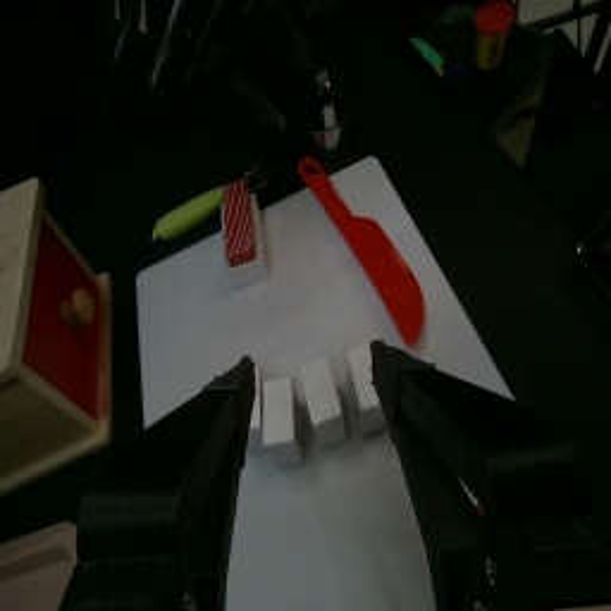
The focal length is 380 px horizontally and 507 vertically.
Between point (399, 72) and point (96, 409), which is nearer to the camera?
point (96, 409)

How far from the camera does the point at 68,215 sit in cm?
45.4

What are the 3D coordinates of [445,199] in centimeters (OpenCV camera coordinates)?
(13.5, -8.1, 36.3)

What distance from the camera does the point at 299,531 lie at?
256mm

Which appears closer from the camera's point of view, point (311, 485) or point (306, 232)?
point (311, 485)

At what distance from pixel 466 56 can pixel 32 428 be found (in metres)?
0.86

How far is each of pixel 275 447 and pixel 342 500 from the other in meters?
0.06

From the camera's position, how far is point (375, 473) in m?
0.26

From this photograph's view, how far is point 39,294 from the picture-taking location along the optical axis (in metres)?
0.28

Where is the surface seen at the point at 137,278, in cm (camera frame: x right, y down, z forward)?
(-17.5, -2.4, 38.7)

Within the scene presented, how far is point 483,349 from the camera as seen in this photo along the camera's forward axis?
0.29m

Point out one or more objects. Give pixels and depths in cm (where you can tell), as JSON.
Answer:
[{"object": "red toy knife", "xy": [368, 247]}, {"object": "white sushi roll", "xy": [318, 414], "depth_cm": 25.0}, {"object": "white cutting board", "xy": [227, 323], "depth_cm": 34.2}]

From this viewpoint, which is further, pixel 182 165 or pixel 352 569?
pixel 182 165

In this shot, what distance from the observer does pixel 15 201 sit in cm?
30.1

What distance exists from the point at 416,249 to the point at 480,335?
8.2cm

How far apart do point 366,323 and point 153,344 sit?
195 millimetres

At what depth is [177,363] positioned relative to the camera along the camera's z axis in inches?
13.09

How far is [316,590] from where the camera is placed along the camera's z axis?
0.24 metres
